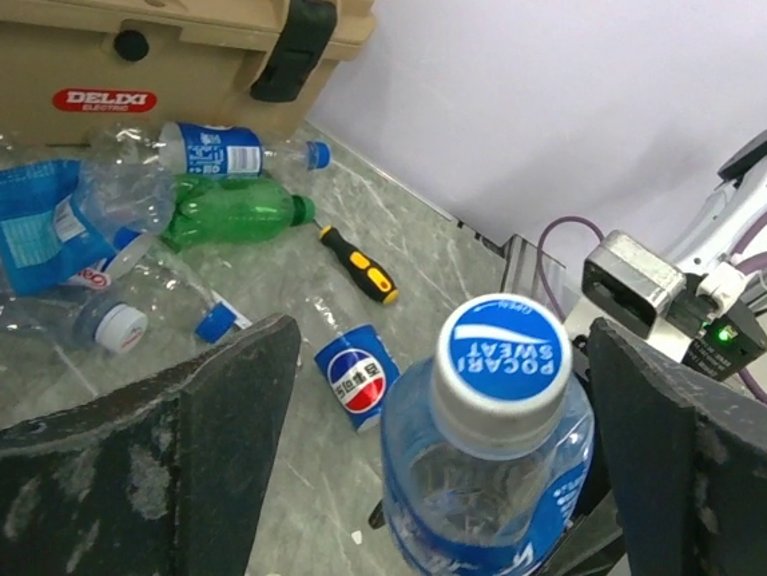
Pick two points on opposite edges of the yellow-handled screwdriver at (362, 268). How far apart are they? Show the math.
Actual span ≈ 11.5 cm
Edge pixels: (318, 224), (393, 300)
Apparent span = sqrt((393 - 318)^2 + (300 - 224)^2) = 107 px
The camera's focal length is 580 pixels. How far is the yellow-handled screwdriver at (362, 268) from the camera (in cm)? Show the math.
Depth = focal length * actual span / apparent span = 580 * 11.5 / 107 = 62.3 cm
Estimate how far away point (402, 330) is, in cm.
60.3
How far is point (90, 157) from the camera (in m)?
0.500
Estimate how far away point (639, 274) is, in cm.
26.9
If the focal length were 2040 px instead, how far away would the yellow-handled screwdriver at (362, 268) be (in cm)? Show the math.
Depth = focal length * actual span / apparent span = 2040 * 11.5 / 107 = 219.3 cm
